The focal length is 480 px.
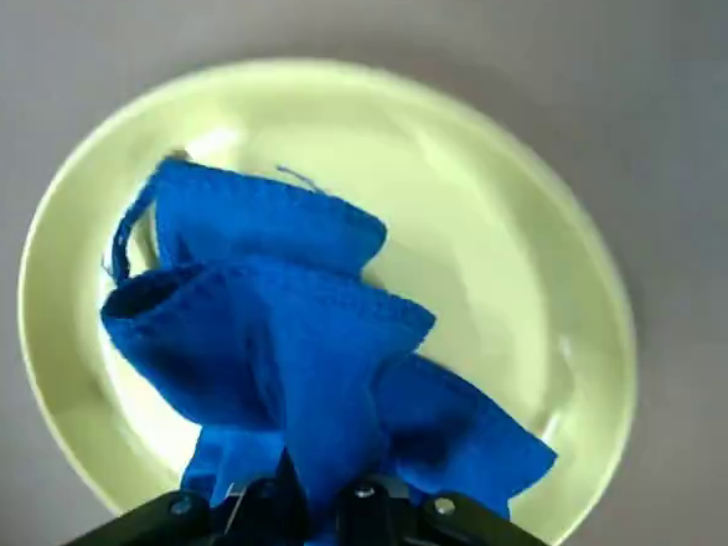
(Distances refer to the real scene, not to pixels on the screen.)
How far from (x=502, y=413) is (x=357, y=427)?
5.0cm

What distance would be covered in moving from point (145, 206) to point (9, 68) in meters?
0.06

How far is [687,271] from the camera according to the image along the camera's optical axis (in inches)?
5.30

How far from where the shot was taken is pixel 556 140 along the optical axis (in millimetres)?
128

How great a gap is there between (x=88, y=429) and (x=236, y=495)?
85 millimetres

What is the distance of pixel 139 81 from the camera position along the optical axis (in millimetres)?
138

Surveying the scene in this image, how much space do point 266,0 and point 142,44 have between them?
0.125 feet

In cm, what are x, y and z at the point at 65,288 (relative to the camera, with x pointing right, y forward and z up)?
(-9.3, 14.6, -0.5)

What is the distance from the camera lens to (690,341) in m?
0.14

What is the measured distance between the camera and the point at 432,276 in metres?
0.14

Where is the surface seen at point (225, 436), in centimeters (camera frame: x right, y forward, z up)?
(-3.8, 13.1, -4.5)

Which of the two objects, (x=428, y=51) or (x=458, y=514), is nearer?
(x=458, y=514)

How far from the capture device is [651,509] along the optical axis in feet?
0.54

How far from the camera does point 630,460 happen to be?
0.16 metres

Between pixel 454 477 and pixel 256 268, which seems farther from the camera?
pixel 454 477

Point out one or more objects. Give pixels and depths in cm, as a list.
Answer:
- bunched blue cloth [292,341]: 10.7 cm
- yellow plate [576,290]: 13.4 cm

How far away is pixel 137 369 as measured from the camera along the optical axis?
121 mm

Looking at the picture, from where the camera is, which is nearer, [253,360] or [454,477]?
[253,360]
